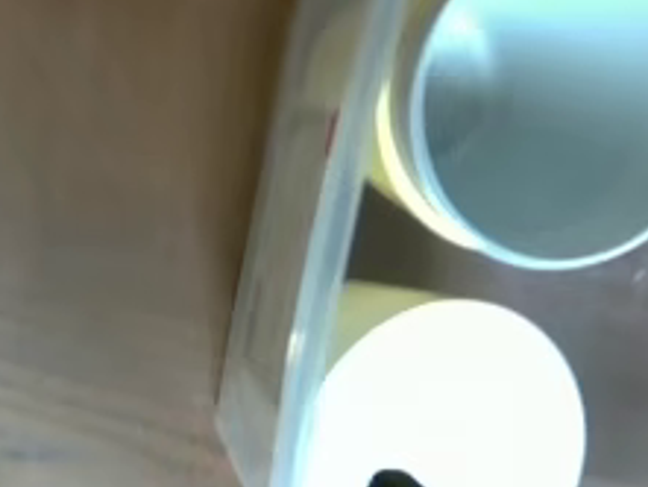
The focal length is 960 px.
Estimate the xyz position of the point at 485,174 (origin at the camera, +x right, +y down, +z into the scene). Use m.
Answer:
(0.043, -0.020, 0.279)

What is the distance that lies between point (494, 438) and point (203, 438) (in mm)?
108

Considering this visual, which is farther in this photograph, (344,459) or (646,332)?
(646,332)

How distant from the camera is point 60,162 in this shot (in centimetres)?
28.7

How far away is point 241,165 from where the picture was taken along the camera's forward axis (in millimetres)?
309

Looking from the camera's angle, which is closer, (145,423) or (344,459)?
(344,459)

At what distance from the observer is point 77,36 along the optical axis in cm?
28.2

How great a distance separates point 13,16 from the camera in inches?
10.79

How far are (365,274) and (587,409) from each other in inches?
4.09

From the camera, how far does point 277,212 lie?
314 mm

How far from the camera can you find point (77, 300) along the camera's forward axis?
0.30 metres

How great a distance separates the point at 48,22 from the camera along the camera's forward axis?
0.28 meters

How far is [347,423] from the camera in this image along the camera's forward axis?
23.6cm

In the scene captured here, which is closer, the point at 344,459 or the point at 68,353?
the point at 344,459

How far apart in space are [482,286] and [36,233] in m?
0.16

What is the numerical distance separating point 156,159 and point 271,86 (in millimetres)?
44

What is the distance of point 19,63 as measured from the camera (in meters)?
0.28

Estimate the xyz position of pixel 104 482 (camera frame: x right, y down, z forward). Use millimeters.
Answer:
(-73, 79, 312)

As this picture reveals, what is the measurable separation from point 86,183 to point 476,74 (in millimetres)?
124

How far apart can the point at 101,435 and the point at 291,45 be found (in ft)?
0.46

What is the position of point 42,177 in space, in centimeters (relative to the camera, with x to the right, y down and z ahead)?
(-8.7, -2.0, 28.6)

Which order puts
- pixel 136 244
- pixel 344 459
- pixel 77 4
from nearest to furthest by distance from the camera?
pixel 344 459, pixel 77 4, pixel 136 244

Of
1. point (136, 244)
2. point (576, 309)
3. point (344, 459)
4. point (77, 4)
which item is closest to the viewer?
point (344, 459)
